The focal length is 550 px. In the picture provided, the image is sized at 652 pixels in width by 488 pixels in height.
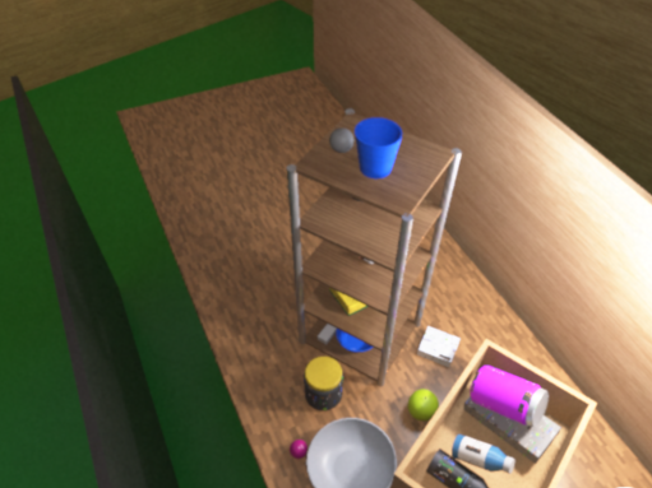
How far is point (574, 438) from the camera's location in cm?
106.0

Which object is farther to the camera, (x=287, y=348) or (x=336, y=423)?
(x=287, y=348)

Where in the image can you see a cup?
[377, 156]

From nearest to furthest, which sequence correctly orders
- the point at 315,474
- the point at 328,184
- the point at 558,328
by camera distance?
the point at 328,184
the point at 315,474
the point at 558,328

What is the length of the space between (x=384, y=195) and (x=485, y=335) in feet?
2.103

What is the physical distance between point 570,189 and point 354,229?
1.573ft

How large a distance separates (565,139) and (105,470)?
1.074 m

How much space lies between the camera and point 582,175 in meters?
1.089

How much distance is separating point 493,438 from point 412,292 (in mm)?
371

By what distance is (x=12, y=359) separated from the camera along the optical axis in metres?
2.343

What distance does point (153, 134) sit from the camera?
191.1 cm

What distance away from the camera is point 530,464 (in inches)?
44.92

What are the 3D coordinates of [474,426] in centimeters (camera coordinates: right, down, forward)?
(33.3, 41.0, 120.0)

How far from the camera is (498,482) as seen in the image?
111.7cm

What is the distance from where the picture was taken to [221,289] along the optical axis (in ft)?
4.801

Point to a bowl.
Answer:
[351, 461]

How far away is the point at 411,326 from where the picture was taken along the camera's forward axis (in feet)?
4.507

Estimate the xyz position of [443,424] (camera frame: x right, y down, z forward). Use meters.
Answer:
(0.264, 0.407, 1.203)

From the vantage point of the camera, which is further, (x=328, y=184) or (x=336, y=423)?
(x=336, y=423)
